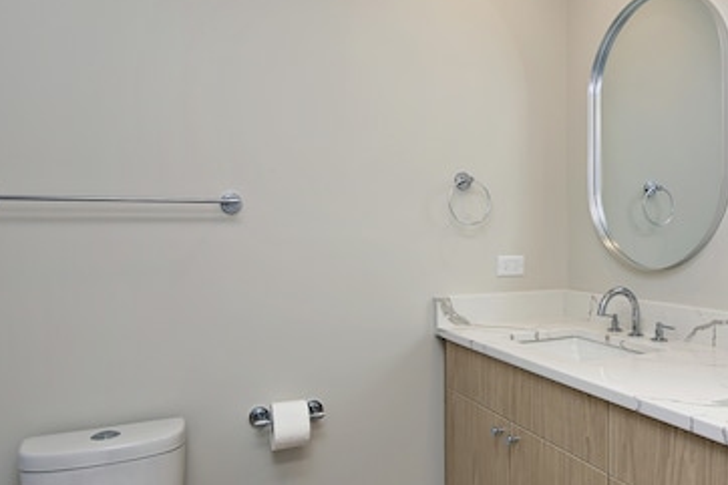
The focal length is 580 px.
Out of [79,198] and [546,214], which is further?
[546,214]

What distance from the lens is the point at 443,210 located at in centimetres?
210

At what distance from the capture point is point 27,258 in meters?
1.76

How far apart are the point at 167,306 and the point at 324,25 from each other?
3.37 feet

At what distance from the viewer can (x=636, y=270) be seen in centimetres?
188

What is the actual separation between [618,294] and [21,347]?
71.4 inches

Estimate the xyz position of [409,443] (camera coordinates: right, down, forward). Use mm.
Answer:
(174, 722, 2091)

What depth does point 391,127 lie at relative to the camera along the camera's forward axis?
6.69 feet

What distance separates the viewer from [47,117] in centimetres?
177

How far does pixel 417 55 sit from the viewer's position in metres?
2.07

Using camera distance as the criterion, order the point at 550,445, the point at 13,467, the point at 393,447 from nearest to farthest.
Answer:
the point at 550,445
the point at 13,467
the point at 393,447

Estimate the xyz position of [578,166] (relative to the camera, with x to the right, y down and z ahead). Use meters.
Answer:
(0.85, -0.30, 2.19)

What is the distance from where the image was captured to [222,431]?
1.90 m

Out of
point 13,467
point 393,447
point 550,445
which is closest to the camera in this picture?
point 550,445

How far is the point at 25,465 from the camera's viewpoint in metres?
1.63

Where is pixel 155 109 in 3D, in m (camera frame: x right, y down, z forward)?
(-0.60, -0.39, 1.85)

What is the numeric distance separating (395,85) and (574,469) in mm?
1361

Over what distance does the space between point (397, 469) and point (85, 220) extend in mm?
1280

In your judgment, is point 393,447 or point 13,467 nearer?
point 13,467

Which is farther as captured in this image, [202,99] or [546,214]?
[546,214]

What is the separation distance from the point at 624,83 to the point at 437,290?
1011 mm

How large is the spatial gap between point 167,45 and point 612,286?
1.66 m

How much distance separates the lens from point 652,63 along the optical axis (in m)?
1.83
